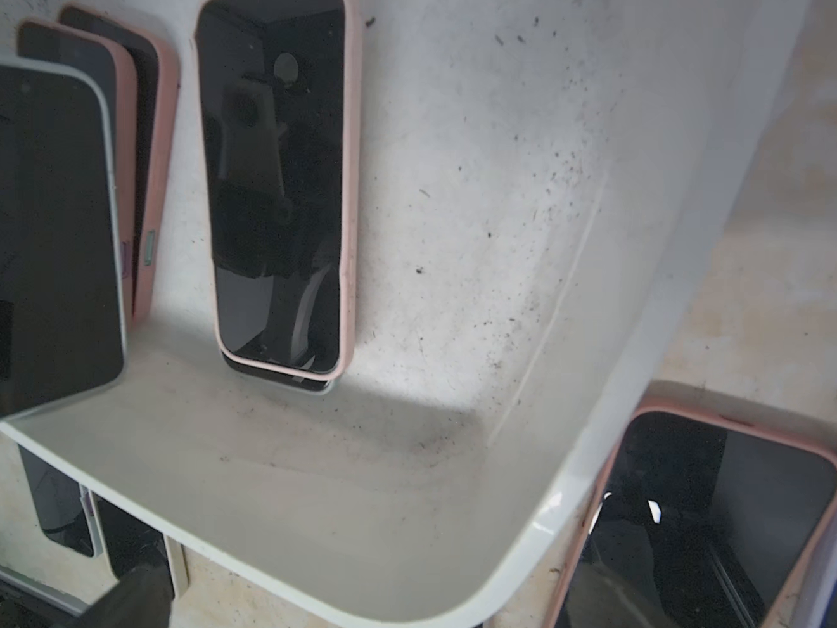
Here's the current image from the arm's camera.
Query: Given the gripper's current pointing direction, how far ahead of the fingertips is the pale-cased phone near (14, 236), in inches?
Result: 4.3
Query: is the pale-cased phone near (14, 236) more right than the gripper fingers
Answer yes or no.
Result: no
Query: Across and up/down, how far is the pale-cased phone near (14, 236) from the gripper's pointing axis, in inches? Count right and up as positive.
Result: (-5.9, 1.6)
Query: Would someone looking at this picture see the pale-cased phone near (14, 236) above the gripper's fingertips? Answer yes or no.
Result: yes
